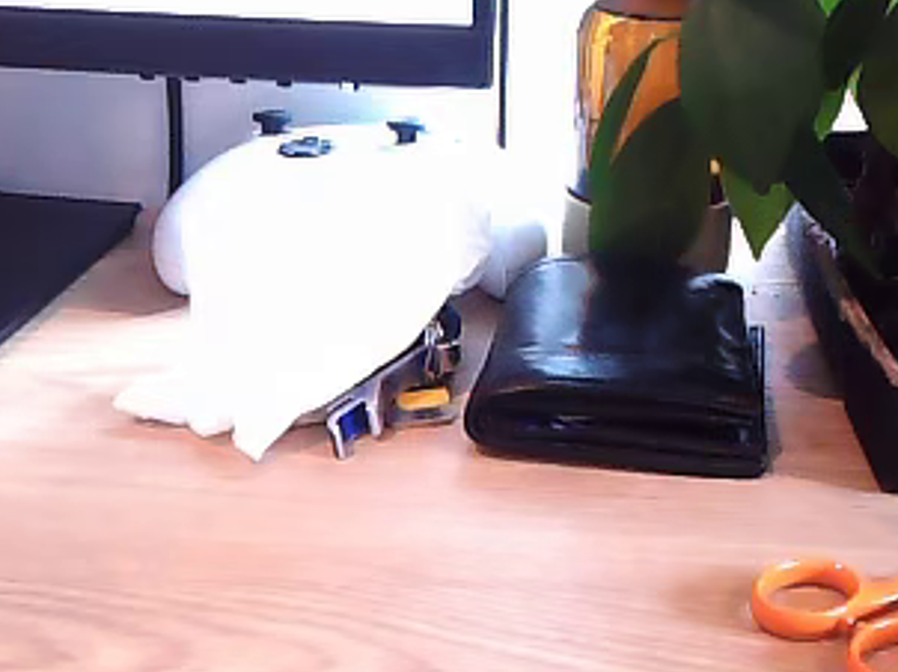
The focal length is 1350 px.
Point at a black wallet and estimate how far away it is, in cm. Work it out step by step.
Pixel: (619, 367)
Endpoints: (492, 352), (761, 381)
Apparent size = sqrt((761 - 492)^2 + (381 - 352)^2) = 271 px
True size: about 8.6 cm
Distance = focal length * true size / apparent size = 1350 * 8.6 / 271 = 42.8 cm
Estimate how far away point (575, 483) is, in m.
0.42
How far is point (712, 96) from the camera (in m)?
0.38
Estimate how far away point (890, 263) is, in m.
0.44
